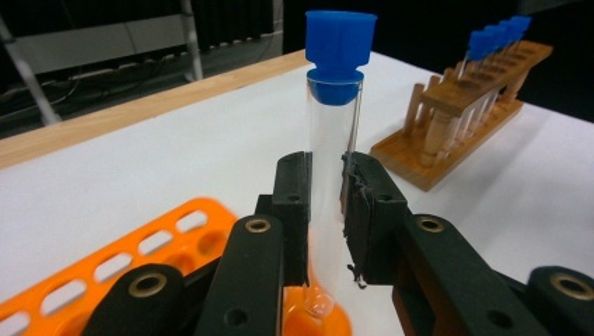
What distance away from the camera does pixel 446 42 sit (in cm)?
88.9

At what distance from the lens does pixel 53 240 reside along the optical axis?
0.220 meters

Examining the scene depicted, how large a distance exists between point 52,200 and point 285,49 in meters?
1.431

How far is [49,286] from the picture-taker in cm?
14.3

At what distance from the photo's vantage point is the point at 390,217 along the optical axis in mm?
70

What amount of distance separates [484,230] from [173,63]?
219.3 cm

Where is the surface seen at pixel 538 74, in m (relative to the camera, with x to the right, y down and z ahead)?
(0.587, -0.229, 0.734)

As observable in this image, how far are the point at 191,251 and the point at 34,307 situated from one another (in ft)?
0.228

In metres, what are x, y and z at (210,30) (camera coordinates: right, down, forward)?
(-0.617, -0.988, 2.156)

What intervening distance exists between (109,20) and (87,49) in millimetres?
307

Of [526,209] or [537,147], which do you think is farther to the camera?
[537,147]

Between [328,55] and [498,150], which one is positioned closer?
[328,55]

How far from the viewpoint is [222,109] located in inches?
14.79

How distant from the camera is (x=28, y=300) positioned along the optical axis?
0.452 ft

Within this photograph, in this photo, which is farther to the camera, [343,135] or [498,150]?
[498,150]

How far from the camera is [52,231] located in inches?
8.87

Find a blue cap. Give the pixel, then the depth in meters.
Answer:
(339, 55), 0.061 meters

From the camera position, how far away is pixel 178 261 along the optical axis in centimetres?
15.9

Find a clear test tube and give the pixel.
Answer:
[331, 147]
